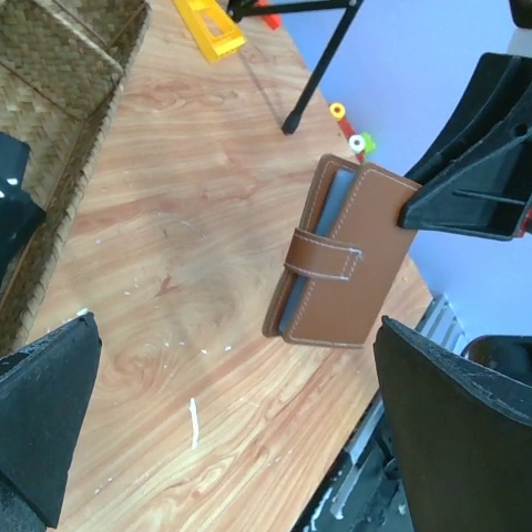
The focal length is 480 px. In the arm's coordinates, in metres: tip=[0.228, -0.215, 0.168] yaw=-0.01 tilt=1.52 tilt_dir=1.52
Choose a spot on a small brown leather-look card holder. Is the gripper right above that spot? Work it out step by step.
Small brown leather-look card holder: at (348, 248)
Where the gripper would land: (28, 434)
Error right in the picture ≈ 0.086 m
Error up in the picture ≈ 0.083 m
Picture right, in the arm's axes = (cos(yaw), sin(yaw)) = (cos(-0.01), sin(-0.01)) = (1.000, -0.010)
Picture up, in the arm's axes = (-sin(yaw), cos(yaw)) = (0.010, 1.000)
Move = error right × picture right + error up × picture up = 0.086 × (1.000, -0.010) + 0.083 × (0.010, 1.000) = (0.087, 0.082) m
Goal = tip + move = (0.228, -0.215) + (0.087, 0.082) = (0.315, -0.133) m
Length of the move = √(0.087² + 0.082²) = 0.120 m
Lined up (within 0.02 m)? 0.120 ≥ 0.02, so no
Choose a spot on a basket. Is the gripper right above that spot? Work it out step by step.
Basket: at (6, 60)
Where the gripper would land: (28, 434)
Error right in the picture ≈ -0.084 m
Error up in the picture ≈ 0.228 m
Picture right, in the arm's axes = (cos(yaw), sin(yaw)) = (cos(-0.01), sin(-0.01)) = (1.000, -0.010)
Picture up, in the arm's axes = (-sin(yaw), cos(yaw)) = (0.010, 1.000)
Move = error right × picture right + error up × picture up = -0.084 × (1.000, -0.010) + 0.228 × (0.010, 1.000) = (-0.082, 0.229) m
Goal = tip + move = (0.228, -0.215) + (-0.082, 0.229) = (0.146, 0.014) m
Length of the move = √((-0.082)² + 0.229²) = 0.243 m
Lined up (within 0.02 m)? 0.243 ≥ 0.02, so no
